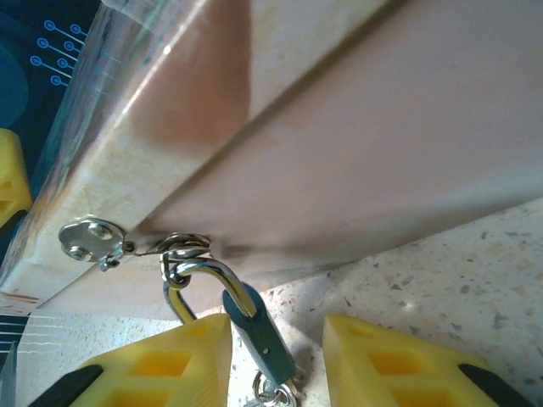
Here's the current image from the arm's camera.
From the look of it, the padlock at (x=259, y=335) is 99 millimetres from the camera.
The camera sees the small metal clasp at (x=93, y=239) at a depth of 77 millimetres.
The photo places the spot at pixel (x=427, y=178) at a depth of 70 millimetres.
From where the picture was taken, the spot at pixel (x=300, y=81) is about 47 millimetres away.
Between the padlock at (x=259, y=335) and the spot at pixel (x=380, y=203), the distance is 54 millimetres.
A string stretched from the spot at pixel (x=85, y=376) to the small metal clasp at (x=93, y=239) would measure 30 millimetres.
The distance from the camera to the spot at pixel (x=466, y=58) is 46 millimetres.
